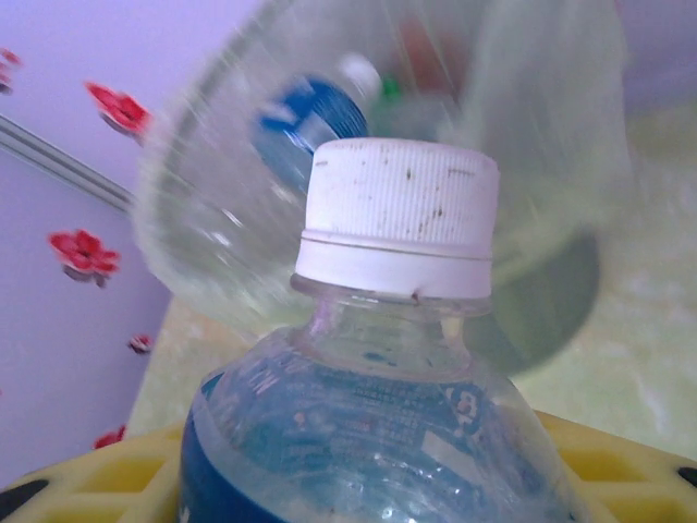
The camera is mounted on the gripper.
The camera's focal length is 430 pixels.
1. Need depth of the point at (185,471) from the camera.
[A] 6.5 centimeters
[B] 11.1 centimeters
[A]
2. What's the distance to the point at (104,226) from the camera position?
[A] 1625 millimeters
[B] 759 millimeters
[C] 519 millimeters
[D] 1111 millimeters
[B]
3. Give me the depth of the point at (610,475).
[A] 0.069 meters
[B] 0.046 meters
[A]
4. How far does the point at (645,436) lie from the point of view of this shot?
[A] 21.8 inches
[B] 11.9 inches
[B]
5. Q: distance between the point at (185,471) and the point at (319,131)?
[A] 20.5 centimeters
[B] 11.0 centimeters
[A]
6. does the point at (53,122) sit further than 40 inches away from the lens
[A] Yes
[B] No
[B]
